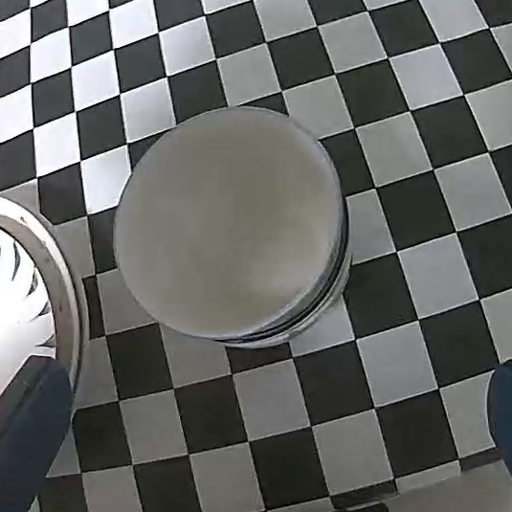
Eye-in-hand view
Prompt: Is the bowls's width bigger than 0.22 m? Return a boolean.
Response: false

